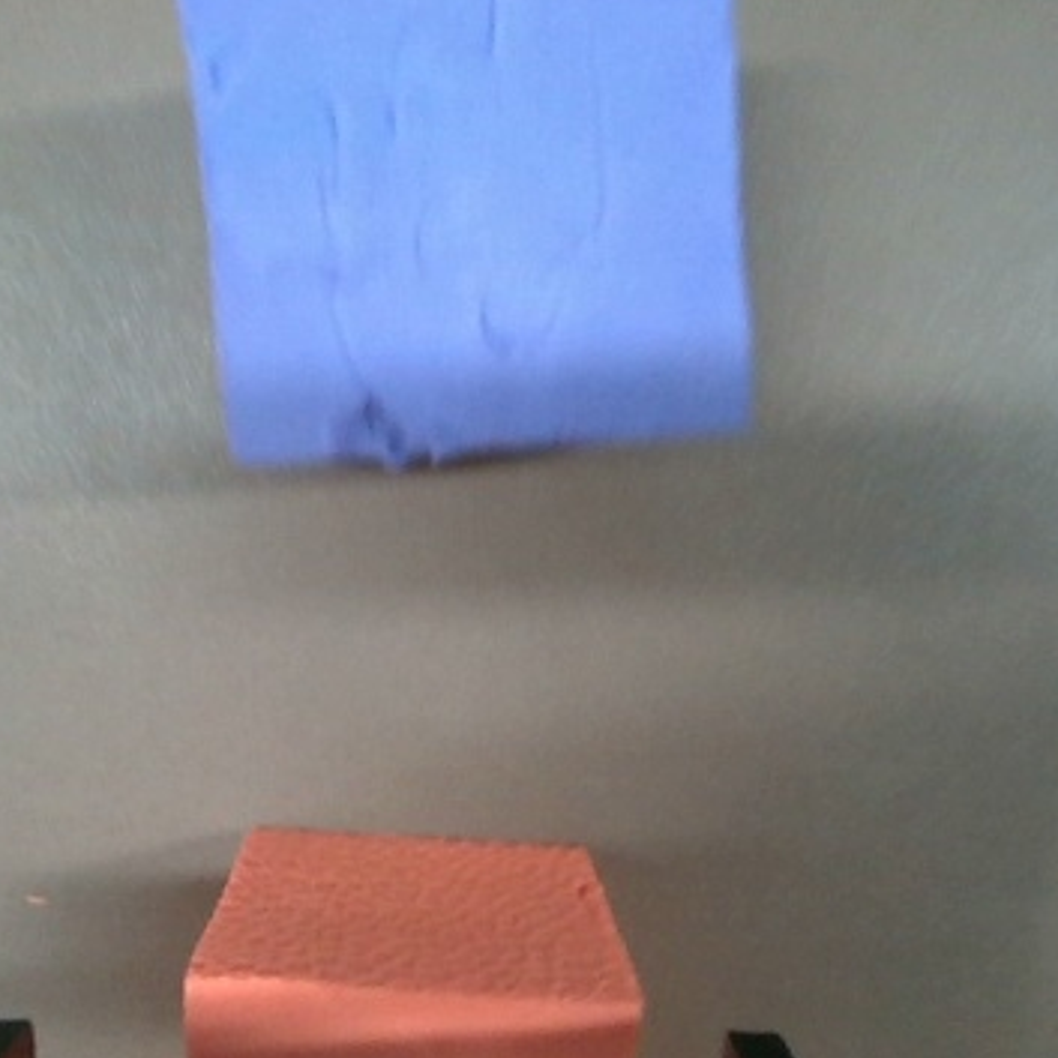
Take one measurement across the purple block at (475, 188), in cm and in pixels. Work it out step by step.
Physical size ≈ 6.0 cm
Opposite edges: (201, 199), (740, 179)
Size in the image = √((740 − 201)² + (199 − 179)²) = 539 px
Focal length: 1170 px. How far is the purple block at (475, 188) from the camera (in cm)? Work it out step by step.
Distance = focal length × physical size ÷ size in the image = 1170 × 6.0 ÷ 539 = 13.0 cm
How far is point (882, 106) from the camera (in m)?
0.184
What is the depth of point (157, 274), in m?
0.186
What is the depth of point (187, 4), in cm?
12.4
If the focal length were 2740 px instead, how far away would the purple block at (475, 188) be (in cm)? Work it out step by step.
Distance = focal length × physical size ÷ size in the image = 2740 × 6.0 ÷ 539 = 30.5 cm
